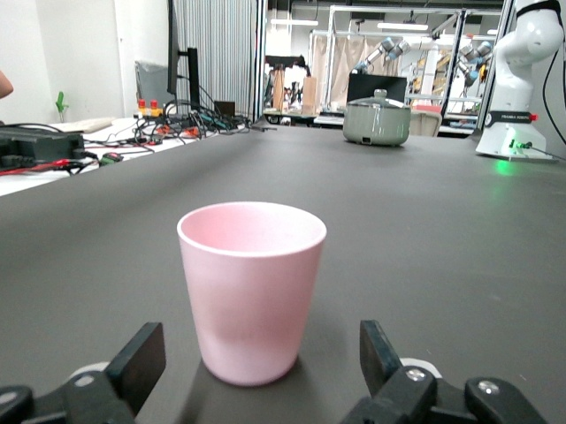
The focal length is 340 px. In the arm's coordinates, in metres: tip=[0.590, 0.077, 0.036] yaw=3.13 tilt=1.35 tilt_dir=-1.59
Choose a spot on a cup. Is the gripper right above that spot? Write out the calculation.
Cup: at (246, 318)
Going straight down, the gripper lands at: (264, 345)
Error right in the image ≈ -0.009 m
Error up in the image ≈ -0.001 m
Image right, in the arm's axes = (cos(yaw), sin(yaw)) = (cos(3.13), sin(3.13)) = (-1.000, 0.012)
Image up, in the arm's axes = (-sin(yaw), cos(yaw)) = (-0.012, -1.000)
Move = error right · image right + error up · image up = -0.009 · (-1.000, 0.012) + (-0.001) · (-0.012, -1.000) = (0.009, 0.001) m
New position = tip + move = (0.590, 0.077) + (0.009, 0.001) = (0.599, 0.078) m
Distance to move = √(0.009² + 0.001²) = 0.009 m
Lined up (within 0.02 m)? 0.009 < 0.02, so yes
